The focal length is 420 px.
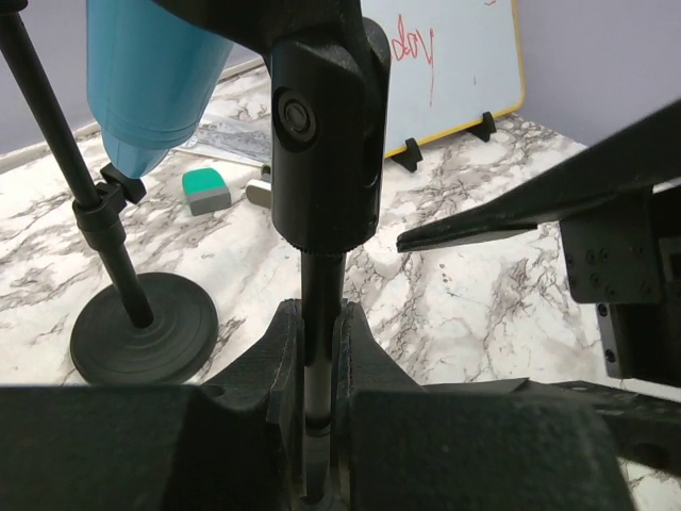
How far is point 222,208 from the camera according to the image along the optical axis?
1.480ft

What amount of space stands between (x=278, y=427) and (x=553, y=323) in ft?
1.359

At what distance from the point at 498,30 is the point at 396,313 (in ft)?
1.475

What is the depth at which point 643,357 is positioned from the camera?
173 millimetres

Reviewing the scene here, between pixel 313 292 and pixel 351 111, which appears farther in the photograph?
pixel 313 292

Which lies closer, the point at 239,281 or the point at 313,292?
the point at 313,292

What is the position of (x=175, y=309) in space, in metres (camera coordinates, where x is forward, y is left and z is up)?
(0.347, 0.141, -0.040)

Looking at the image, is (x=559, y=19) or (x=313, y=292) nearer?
(x=313, y=292)

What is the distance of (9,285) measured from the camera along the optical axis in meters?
0.362

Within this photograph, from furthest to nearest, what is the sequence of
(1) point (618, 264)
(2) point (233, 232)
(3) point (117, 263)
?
(2) point (233, 232) → (3) point (117, 263) → (1) point (618, 264)

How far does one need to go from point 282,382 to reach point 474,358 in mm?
326

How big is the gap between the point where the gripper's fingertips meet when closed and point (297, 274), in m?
0.262

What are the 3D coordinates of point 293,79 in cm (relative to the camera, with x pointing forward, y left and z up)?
(7.1, 0.9, 3.1)

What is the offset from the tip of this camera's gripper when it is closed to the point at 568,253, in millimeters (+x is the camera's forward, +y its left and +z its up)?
(40, -109, 22)

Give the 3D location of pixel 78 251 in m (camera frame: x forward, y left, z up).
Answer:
(0.394, 0.254, 0.009)

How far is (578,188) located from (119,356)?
0.320 m

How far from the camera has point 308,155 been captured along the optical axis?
0.259 feet

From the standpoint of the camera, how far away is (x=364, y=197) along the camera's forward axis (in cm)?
8.7

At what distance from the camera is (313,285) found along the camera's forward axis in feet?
0.355

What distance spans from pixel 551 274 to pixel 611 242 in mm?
310

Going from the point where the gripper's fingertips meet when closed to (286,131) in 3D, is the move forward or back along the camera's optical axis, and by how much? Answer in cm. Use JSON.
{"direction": "back", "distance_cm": 7.0}

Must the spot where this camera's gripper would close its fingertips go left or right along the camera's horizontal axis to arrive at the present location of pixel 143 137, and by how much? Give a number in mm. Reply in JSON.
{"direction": "left", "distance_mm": 51}

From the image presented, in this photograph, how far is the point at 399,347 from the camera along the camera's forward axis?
14.54 inches

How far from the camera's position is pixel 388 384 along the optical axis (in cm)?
7.7

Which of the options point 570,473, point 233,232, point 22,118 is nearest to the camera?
point 570,473

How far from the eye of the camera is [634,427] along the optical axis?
12.7 cm

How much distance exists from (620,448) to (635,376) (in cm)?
5.9
